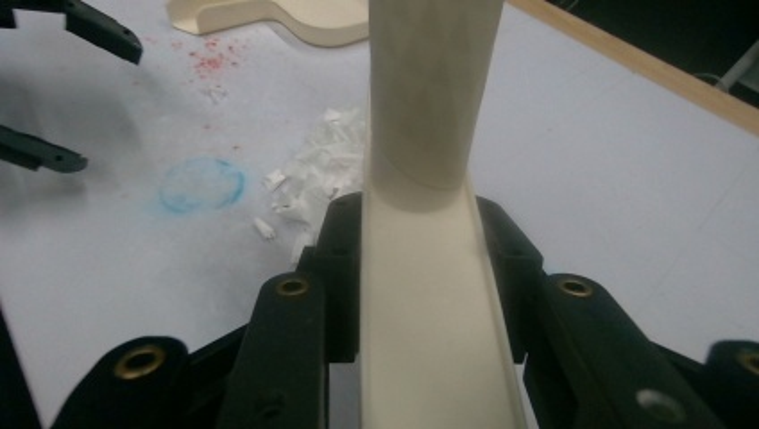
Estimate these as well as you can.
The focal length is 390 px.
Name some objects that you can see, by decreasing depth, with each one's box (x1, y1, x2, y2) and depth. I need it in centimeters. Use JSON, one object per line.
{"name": "white paper scrap", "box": [263, 168, 286, 191], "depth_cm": 24.4}
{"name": "white paper scrap", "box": [254, 218, 276, 241], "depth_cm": 21.8}
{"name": "white paper scrap", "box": [292, 232, 313, 265], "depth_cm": 21.8}

